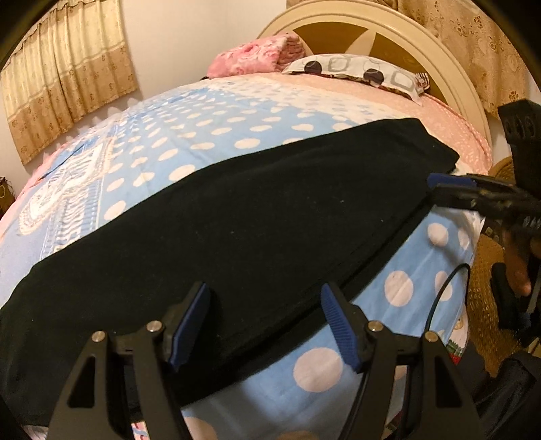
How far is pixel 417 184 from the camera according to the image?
0.580 feet

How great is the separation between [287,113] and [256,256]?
0.30 metres

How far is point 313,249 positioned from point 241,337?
72 mm

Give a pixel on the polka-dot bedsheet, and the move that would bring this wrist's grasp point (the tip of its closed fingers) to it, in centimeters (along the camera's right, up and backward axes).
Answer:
[202,135], offset (-9.3, 17.9, -14.9)

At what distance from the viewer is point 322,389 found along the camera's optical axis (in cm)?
9.3

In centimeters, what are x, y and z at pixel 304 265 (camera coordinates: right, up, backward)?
(2.5, -2.1, -12.8)

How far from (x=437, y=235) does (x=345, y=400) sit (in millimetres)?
177

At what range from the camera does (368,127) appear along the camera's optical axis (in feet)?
0.74

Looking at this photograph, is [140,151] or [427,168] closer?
[427,168]

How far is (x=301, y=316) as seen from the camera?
0.367ft

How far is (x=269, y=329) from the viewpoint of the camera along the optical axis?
10.4 cm

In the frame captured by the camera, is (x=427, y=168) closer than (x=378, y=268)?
No

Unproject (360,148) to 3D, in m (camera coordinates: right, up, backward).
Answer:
(0.110, 0.094, -0.205)

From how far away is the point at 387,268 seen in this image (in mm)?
143

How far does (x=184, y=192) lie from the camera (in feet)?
0.55

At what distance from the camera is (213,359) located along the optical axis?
9.2 cm

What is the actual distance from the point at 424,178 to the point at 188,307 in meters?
0.26

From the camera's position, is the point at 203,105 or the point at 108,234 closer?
the point at 108,234
